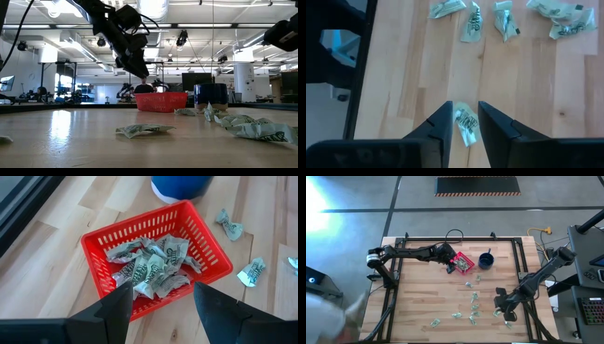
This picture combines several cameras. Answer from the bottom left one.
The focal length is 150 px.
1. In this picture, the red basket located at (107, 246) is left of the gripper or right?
left
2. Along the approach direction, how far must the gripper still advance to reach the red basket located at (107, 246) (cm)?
10.7
